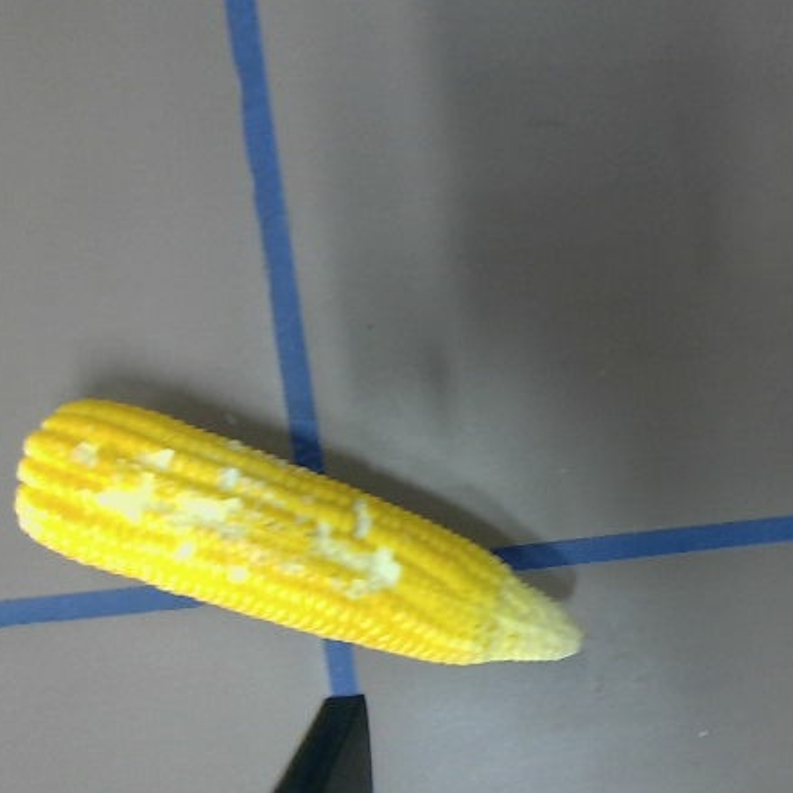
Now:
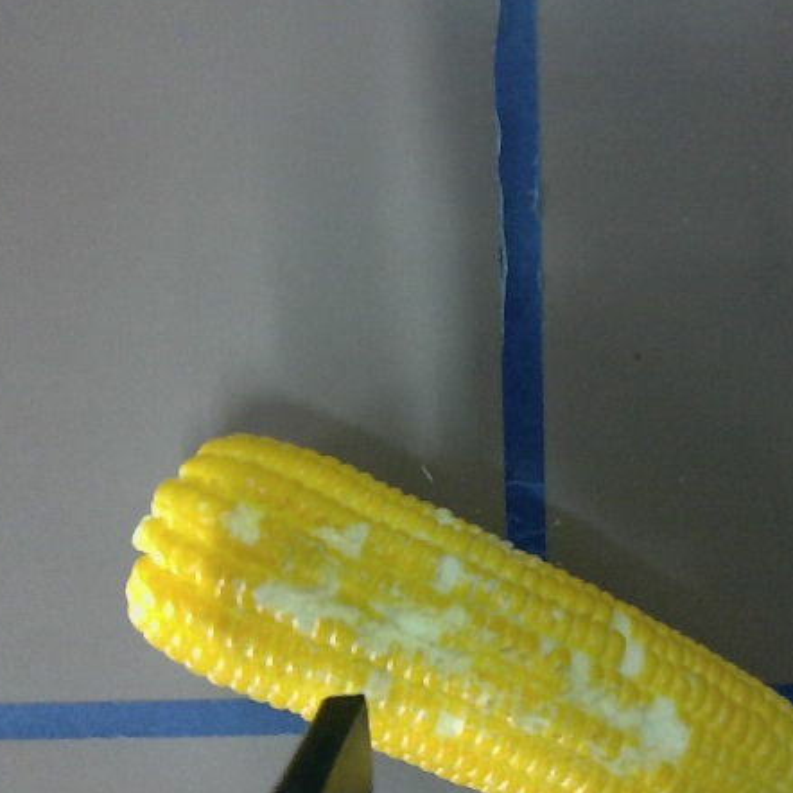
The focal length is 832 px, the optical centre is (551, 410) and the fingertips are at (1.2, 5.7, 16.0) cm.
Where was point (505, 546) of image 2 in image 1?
[280, 462]
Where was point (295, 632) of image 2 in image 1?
[126, 522]
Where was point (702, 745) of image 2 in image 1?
[410, 576]
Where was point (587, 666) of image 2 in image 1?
[328, 531]
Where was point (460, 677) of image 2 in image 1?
[239, 542]
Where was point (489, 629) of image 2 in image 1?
[258, 512]
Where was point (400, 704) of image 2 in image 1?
[202, 563]
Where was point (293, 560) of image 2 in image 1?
[121, 476]
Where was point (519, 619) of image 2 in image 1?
[280, 504]
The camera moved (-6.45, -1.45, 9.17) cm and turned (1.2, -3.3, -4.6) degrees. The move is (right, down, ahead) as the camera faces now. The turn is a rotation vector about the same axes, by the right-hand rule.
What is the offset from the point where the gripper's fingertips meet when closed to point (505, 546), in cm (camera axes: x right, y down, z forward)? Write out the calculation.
Same point in image 1: (280, 462)
Lens distortion: small
With the camera's turn undone = (280, 462) rotated by (-1.2, 3.3, 4.6) degrees = (328, 459)
Shift in x = 328 - 505 = -177 px
Pixels from centre = 328 - 551 = -223 px
Depth = (focal length * move right - pixels from centre * move ahead) / shift = (832 * (-6.45) - (-223) * 9.17) / (-177) = (-5366.4 - (-2044.91)) / (-177) = -3321.49 / (-177) = 18.8 cm
Right of the camera = (x - centre x) * depth / focal length = (505 - 551) * 18.8 / 832 = -1.0 cm
Down from the camera = (y - centre y) * depth / focal length = (546 - 410) * 18.8 / 832 = 3.1 cm
From the fingertips = (right, down, depth) - fingertips = (-1.0, 3.1, 18.8) - (1.2, 5.7, 16.0) = (-2.2, -2.6, 2.8) cm
Is that point where the fingertips would close? no
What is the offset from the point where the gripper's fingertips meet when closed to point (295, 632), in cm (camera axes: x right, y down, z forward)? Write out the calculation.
Same point in image 1: (126, 522)
Lens distortion: small
With the camera's turn undone = (126, 522) rotated by (-1.2, 3.3, 4.6) degrees = (176, 505)
Shift in y = 505 - 632 = -127 px
Pixels from centre = 505 - 410 = 95 px
Depth = (focal length * move down - pixels from centre * move ahead) / shift = (832 * (-1.45) - 95 * 9.17) / (-127) = (-1206.4 - 871.15) / (-127) = -2077.55 / (-127) = 16.4 cm
Right of the camera = (x - centre x) * depth / focal length = (295 - 551) * 16.4 / 832 = -5.0 cm
Down from the camera = (y - centre y) * depth / focal length = (632 - 410) * 16.4 / 832 = 4.4 cm
From the fingertips = (right, down, depth) - fingertips = (-5.0, 4.4, 16.4) - (1.2, 5.7, 16.0) = (-6.2, -1.3, 0.4) cm
Is that point where the fingertips would close? no
